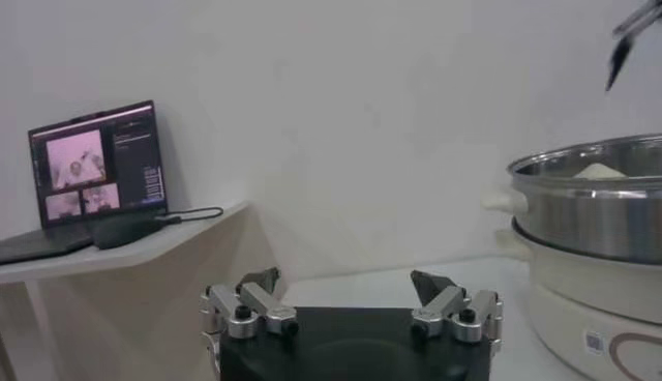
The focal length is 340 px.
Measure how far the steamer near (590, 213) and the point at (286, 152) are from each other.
566 millimetres
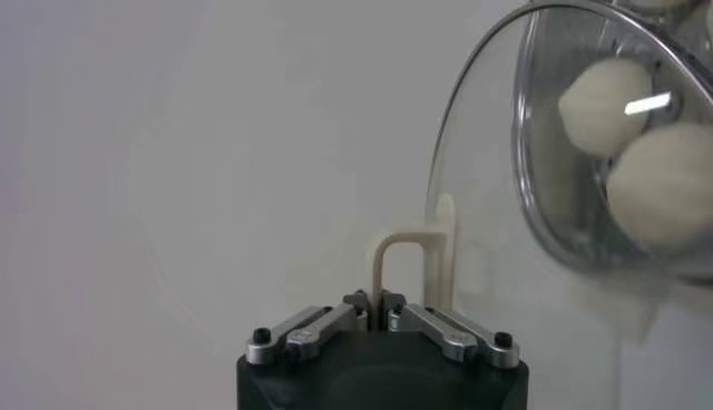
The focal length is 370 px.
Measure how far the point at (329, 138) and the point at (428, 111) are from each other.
150 millimetres
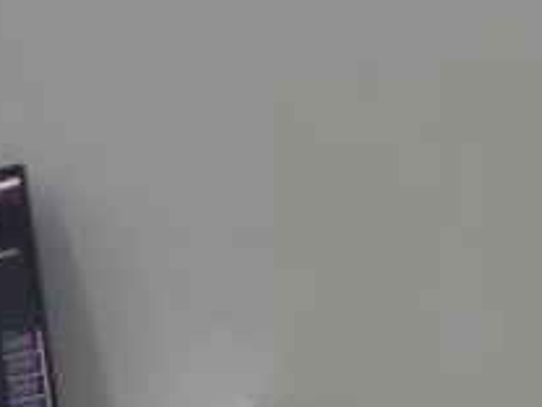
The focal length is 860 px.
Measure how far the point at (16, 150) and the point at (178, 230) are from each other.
183 millimetres
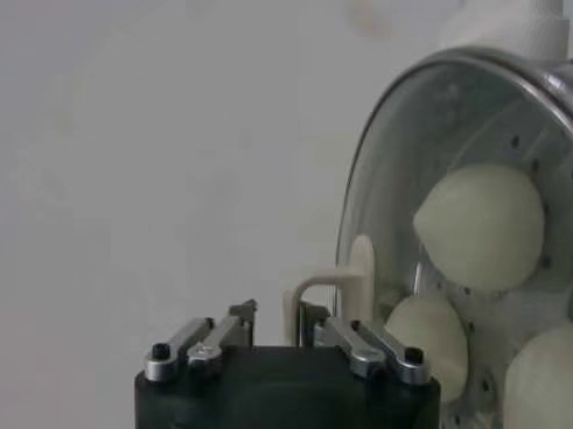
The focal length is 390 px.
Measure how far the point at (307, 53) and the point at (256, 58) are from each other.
67 millimetres
